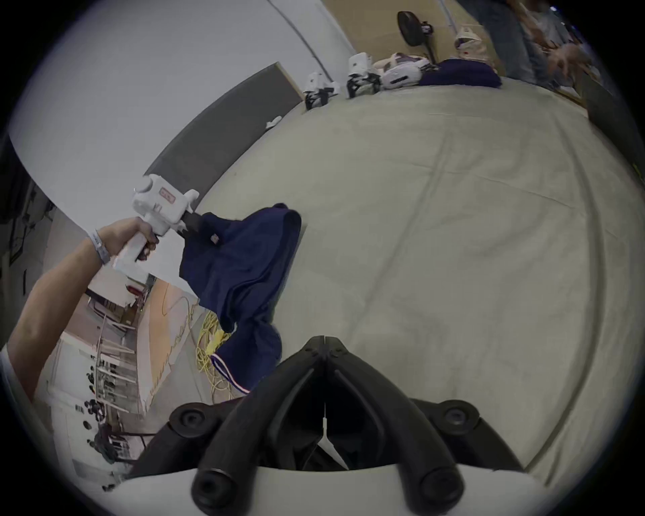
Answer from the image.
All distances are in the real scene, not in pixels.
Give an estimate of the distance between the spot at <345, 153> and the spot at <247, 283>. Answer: 33.3 cm
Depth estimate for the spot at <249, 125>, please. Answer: 93.7 cm
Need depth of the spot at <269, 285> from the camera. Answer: 27.4 cm
